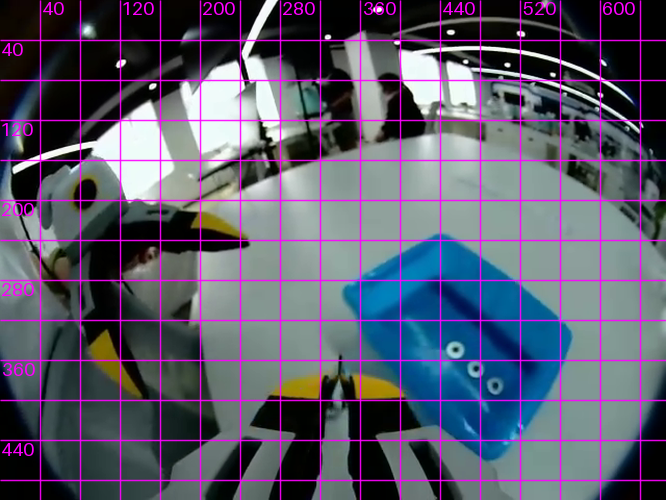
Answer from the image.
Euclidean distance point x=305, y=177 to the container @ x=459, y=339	558 mm
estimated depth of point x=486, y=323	170 mm
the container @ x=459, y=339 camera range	170 mm
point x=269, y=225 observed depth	403 mm
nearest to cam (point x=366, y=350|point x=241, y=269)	point x=366, y=350
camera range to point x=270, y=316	237 mm
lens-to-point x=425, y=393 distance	124 mm
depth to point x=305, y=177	586 mm
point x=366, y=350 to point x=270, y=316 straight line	115 mm
